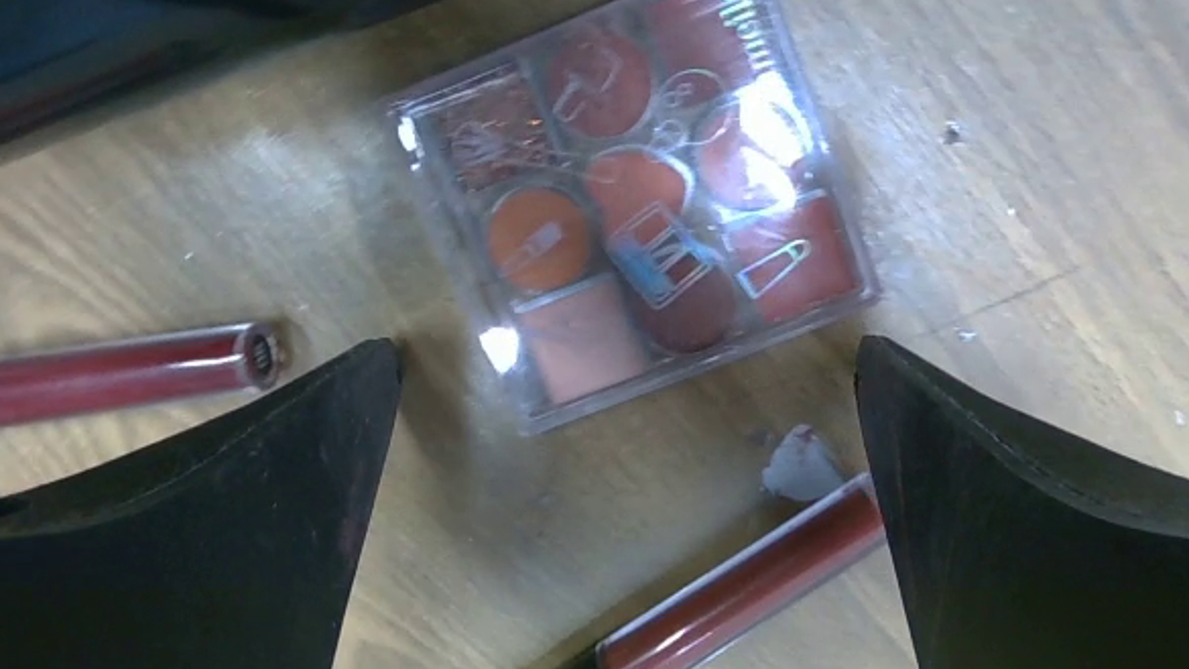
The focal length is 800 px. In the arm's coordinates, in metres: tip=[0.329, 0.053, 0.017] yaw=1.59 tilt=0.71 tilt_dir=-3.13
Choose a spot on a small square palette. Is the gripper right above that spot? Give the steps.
Small square palette: pixel (624, 171)
Spot straight below the gripper: (623, 352)
Offset right in the image ≈ 0.001 m
Offset up in the image ≈ 0.034 m
Image right, in the arm's axes = (cos(yaw), sin(yaw)) = (cos(1.59), sin(1.59)) = (-0.019, 1.000)
Image up, in the arm's axes = (-sin(yaw), cos(yaw)) = (-1.000, -0.019)
Move = offset right × image right + offset up × image up = 0.001 × (-0.019, 1.000) + 0.034 × (-1.000, -0.019) = (-0.034, 0.000) m
New position = tip + move = (0.329, 0.053) + (-0.034, 0.000) = (0.295, 0.053) m
Length of the move = √((-0.034)² + 0.000²) = 0.034 m
Lined up (within 0.02 m)? 0.034 ≥ 0.02, so no
